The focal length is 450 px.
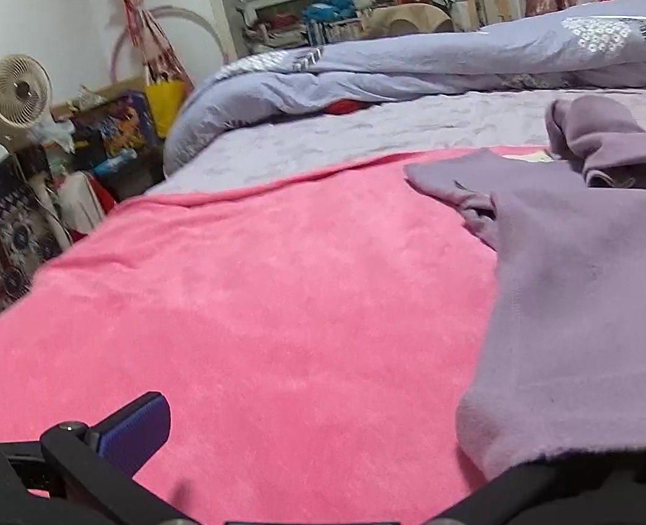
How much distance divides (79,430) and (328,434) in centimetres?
10.4

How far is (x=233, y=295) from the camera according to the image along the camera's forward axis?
0.301m

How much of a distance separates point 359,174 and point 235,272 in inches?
9.40

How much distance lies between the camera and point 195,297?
1.012ft

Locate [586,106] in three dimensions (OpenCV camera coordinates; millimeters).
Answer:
(249, -151, 362)

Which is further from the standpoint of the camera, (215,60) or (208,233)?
(215,60)

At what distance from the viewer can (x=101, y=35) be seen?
86.85 inches

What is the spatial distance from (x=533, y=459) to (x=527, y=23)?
122.5 centimetres

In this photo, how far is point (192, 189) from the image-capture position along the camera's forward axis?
629 mm

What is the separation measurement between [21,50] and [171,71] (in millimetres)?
860

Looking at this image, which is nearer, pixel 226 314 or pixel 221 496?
pixel 221 496

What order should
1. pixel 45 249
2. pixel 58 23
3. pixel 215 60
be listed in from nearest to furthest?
pixel 45 249
pixel 58 23
pixel 215 60

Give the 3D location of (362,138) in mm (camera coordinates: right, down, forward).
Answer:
(65, -204, 726)

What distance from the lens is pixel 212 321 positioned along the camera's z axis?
273 mm

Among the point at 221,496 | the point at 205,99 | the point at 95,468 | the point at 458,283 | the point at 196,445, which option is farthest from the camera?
the point at 205,99

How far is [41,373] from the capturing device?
9.57 inches

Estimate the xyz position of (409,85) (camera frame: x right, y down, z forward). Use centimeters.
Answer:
(19.8, -41.0, 98.4)

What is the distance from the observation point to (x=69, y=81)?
1958 mm

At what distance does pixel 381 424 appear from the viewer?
0.172 metres

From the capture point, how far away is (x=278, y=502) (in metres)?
0.145

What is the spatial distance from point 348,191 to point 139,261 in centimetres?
21.9

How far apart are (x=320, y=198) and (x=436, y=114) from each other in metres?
0.455

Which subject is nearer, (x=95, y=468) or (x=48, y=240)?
(x=95, y=468)
